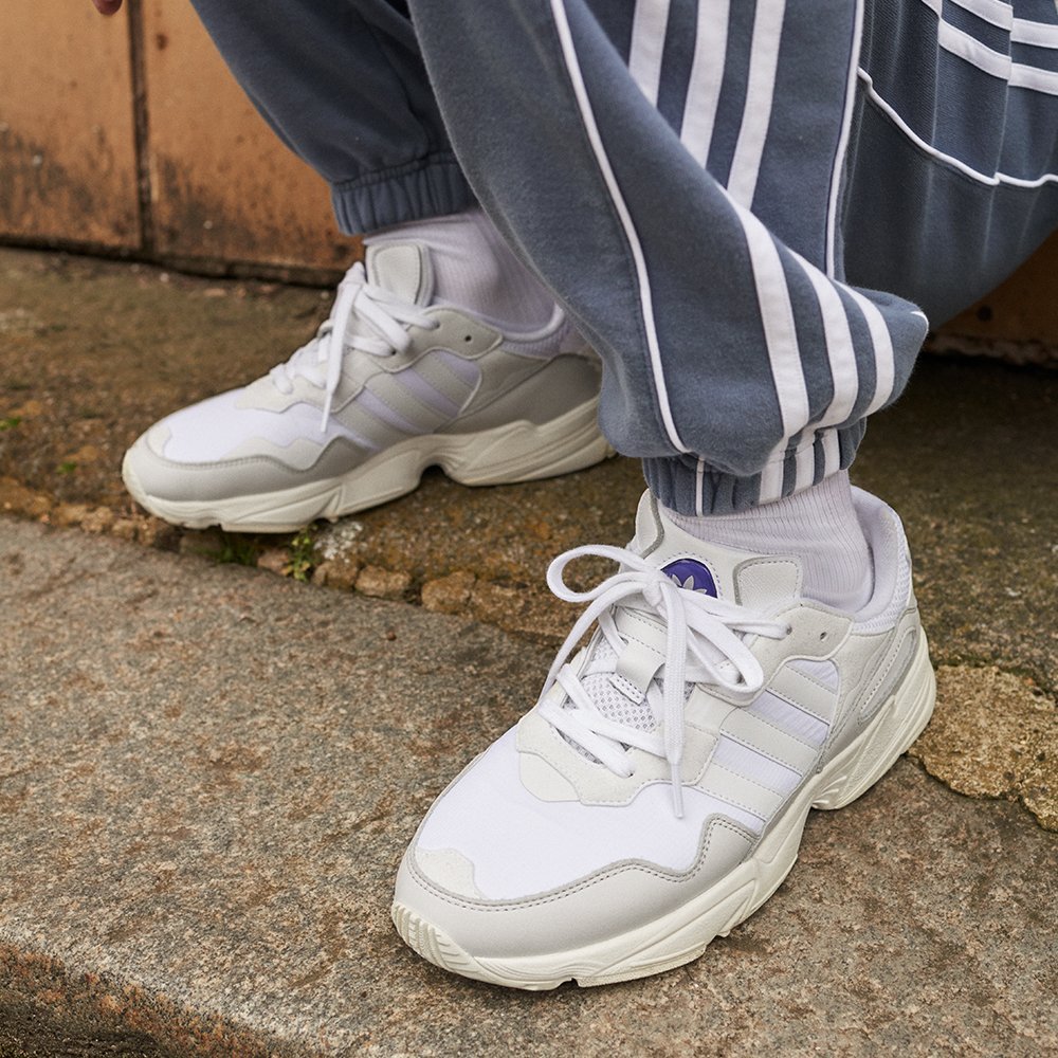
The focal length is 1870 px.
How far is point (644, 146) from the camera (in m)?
0.77
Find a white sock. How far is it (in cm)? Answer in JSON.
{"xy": [803, 539], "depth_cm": 91.1}
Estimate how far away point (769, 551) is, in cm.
90.2
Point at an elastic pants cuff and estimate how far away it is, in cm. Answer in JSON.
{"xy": [751, 489], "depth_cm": 87.5}
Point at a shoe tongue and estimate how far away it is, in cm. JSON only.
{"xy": [715, 564], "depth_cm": 90.6}
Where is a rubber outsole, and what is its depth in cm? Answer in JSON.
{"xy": [726, 893], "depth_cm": 88.5}
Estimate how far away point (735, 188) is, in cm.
80.7
